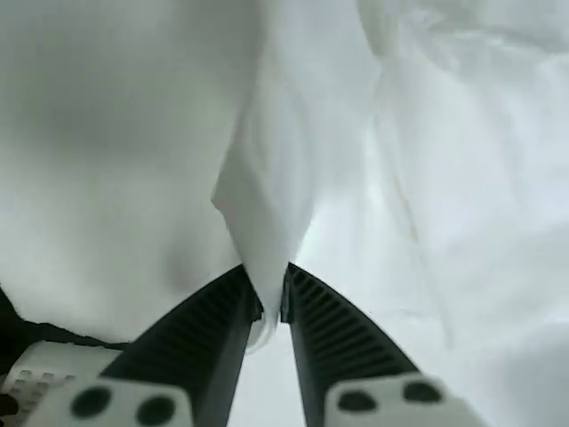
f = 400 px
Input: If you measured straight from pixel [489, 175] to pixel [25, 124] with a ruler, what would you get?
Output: The distance is about 7.0 inches.
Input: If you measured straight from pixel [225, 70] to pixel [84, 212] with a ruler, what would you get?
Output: The distance is about 3.4 inches.
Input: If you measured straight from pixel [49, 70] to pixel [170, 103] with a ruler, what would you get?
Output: The distance is about 1.7 inches.
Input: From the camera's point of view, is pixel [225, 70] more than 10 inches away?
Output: Nope.
